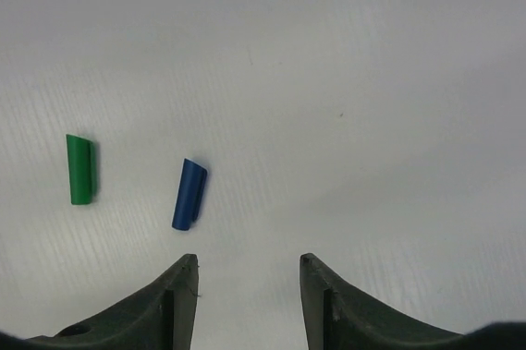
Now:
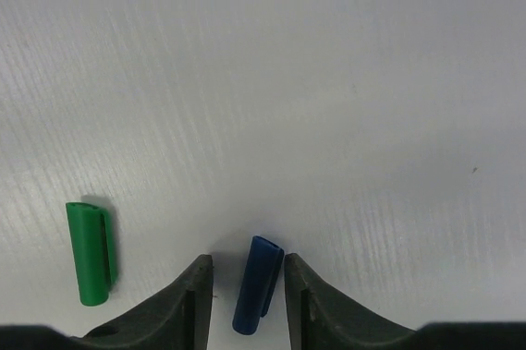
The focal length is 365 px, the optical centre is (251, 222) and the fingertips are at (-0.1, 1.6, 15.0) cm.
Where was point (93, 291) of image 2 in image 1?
[80, 197]
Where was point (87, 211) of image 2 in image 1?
[79, 142]
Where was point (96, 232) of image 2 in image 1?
[84, 157]
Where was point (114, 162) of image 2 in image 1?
[100, 112]
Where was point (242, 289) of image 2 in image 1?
[178, 196]
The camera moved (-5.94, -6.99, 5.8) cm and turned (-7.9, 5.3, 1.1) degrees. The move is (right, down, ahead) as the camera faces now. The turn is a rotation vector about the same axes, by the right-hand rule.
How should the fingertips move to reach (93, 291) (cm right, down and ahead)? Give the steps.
In image 1: (80, 197)
Lens distortion: small
Without the rotation = (80, 197) rotated by (7.9, -5.3, -1.1) degrees = (32, 147)
Disparity in y = 147 - 291 = -144 px
Pixels from centre = 147 - 222 = -75 px
Depth = (focal length · move down - pixels from centre · move ahead) / disparity = (365 · (-6.99) - (-75) · 5.8) / (-144) = (-2551.35 - (-435)) / (-144) = -2116.35 / (-144) = 14.7 cm
Right of the camera = (x - centre x) · depth / focal length = (93 - 251) · 14.7 / 365 = -6.4 cm
Down from the camera = (y - centre y) · depth / focal length = (291 - 222) · 14.7 / 365 = 2.8 cm
From the fingertips = (right, down, depth) - fingertips = (-6.4, 2.8, 14.7) - (-0.1, 1.6, 15.0) = (-6.3, 1.2, -0.3) cm
Between the fingers? no
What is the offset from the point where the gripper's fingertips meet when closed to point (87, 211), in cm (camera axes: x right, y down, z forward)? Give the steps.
In image 1: (79, 142)
Lens distortion: small
Without the rotation = (79, 142) rotated by (7.9, -5.3, -1.1) degrees = (25, 86)
Disparity in y = 86 - 211 = -125 px
Pixels from centre = 86 - 222 = -136 px
Depth = (focal length · move down - pixels from centre · move ahead) / disparity = (365 · (-6.99) - (-136) · 5.8) / (-125) = (-2551.35 - (-788.8)) / (-125) = -1762.55 / (-125) = 14.1 cm
Right of the camera = (x - centre x) · depth / focal length = (87 - 251) · 14.1 / 365 = -6.3 cm
Down from the camera = (y - centre y) · depth / focal length = (211 - 222) · 14.1 / 365 = -0.4 cm
From the fingertips = (right, down, depth) - fingertips = (-6.3, -0.4, 14.1) - (-0.1, 1.6, 15.0) = (-6.2, -2.0, -0.9) cm
Between the fingers? no
